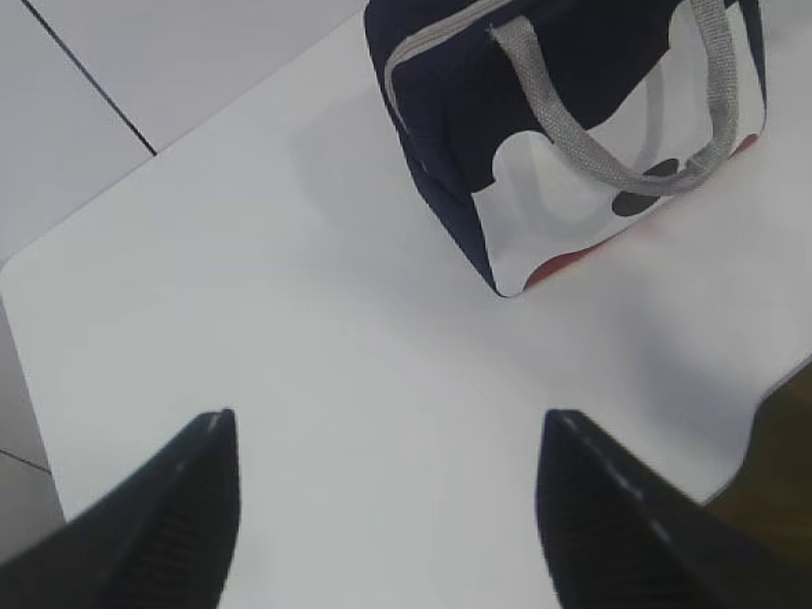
hand lateral shift for the grey handle = Right: 217 mm
